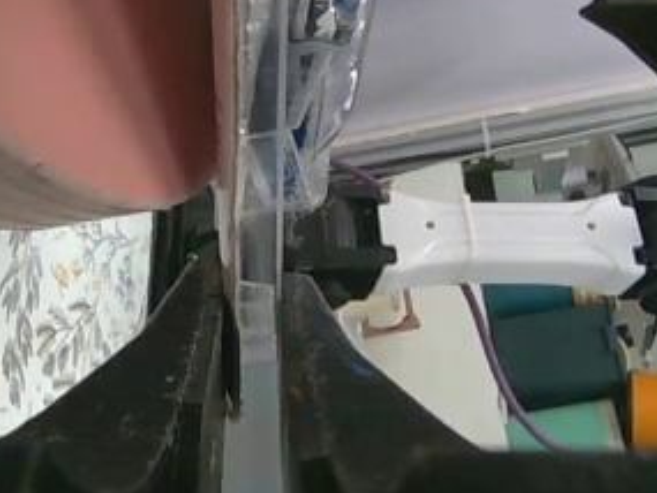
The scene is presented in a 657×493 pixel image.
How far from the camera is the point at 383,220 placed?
0.646 m

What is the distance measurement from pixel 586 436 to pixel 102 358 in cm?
226.0

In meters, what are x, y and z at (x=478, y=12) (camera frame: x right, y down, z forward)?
(0.144, -0.227, 0.874)

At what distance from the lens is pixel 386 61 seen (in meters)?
0.929

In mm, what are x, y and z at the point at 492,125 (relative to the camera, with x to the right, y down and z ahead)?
(177, -134, 997)

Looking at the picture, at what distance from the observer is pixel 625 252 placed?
66.3 centimetres

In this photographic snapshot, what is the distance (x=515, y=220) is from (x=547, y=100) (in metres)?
0.373

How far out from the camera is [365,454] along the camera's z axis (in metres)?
0.076

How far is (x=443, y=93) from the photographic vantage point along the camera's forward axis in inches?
38.83

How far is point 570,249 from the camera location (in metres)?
0.659

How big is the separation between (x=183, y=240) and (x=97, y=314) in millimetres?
153

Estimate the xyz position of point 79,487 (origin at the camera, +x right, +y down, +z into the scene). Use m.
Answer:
(-0.011, 0.011, 0.040)

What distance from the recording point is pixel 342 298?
0.656 metres

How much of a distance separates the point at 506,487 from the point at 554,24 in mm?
919

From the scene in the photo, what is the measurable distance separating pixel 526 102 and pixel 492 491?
100.1 centimetres

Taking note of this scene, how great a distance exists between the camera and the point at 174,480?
72mm

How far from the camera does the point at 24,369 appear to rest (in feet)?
1.433
